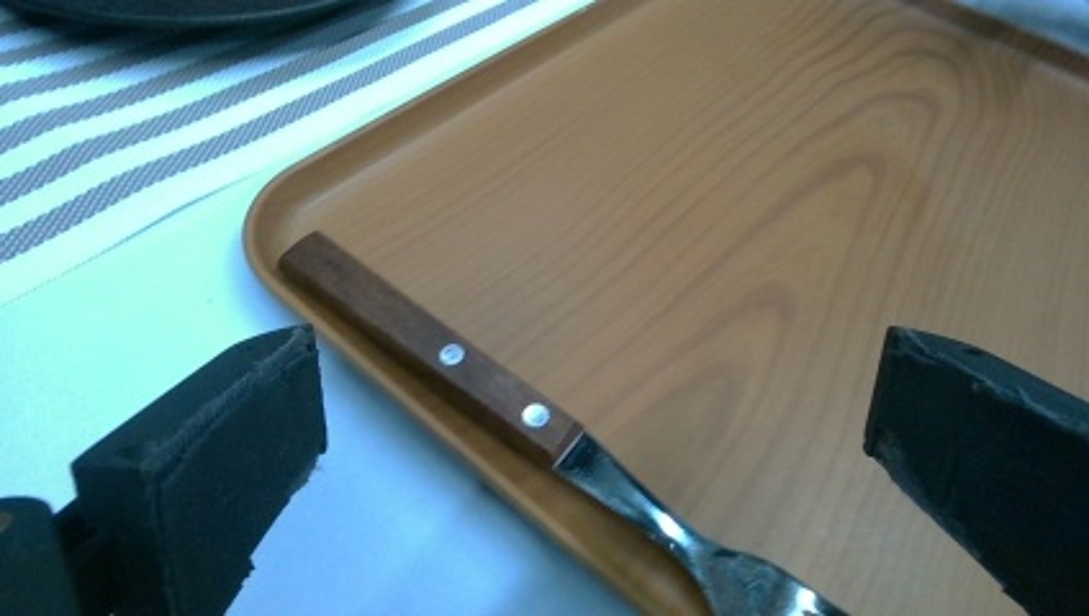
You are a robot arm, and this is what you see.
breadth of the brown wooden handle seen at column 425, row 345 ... 1.4 centimetres
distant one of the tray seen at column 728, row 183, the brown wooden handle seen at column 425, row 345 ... the tray
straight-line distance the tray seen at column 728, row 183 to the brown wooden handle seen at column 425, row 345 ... 13.7 centimetres
